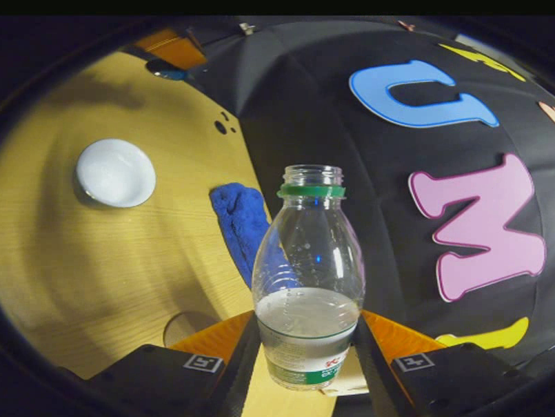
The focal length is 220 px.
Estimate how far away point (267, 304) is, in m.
0.103
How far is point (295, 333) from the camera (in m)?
0.099
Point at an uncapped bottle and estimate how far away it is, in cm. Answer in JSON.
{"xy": [309, 282], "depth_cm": 9.9}
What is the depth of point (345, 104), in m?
0.389
